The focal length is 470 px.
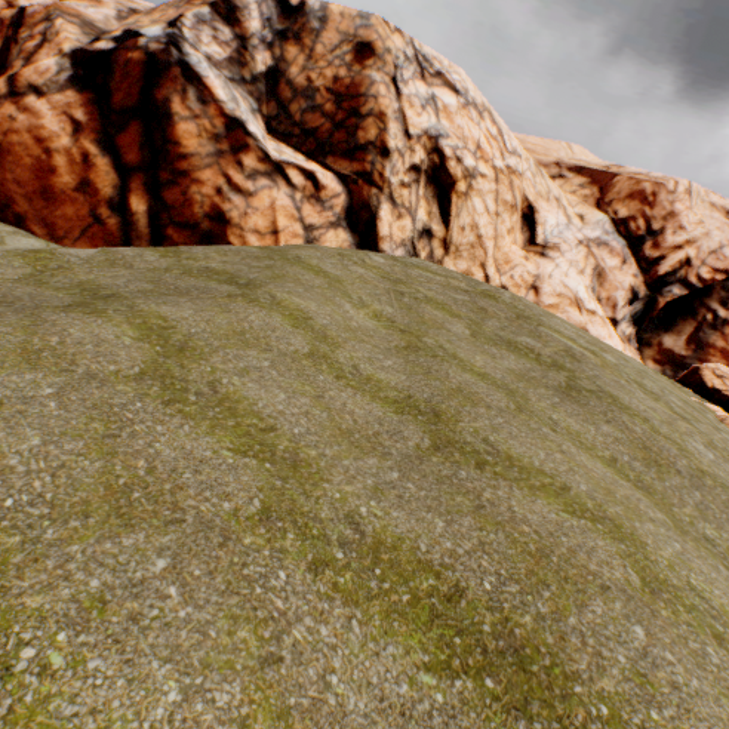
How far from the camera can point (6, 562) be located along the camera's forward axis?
11.6 feet

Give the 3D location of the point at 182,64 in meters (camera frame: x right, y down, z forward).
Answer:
(-6.89, -11.50, 18.87)

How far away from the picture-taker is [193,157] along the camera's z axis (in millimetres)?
18926

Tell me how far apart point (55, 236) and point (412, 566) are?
21130 mm

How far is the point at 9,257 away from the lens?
38.2 ft

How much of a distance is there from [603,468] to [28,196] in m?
22.6

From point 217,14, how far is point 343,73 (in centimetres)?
578

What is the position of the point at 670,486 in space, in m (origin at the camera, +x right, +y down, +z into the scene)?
(5.90, 2.35, 8.73)

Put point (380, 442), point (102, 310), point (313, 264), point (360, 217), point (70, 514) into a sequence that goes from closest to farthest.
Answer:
point (70, 514) < point (380, 442) < point (102, 310) < point (313, 264) < point (360, 217)

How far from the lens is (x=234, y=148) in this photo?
19.1 meters

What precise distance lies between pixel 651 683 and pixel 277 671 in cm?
301

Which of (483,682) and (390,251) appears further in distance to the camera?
(390,251)

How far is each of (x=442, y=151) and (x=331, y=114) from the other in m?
5.39

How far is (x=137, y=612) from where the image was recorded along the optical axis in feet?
11.1

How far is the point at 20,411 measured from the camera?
5306mm

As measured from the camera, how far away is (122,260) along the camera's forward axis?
1289 cm

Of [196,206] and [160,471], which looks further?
[196,206]

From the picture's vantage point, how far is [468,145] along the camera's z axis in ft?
76.9

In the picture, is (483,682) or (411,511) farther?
(411,511)

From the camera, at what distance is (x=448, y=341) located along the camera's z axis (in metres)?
12.3

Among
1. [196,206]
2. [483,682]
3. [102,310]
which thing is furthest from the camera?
[196,206]

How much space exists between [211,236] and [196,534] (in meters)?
17.0

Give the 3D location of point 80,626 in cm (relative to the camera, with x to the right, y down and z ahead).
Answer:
(-184, 171, 318)
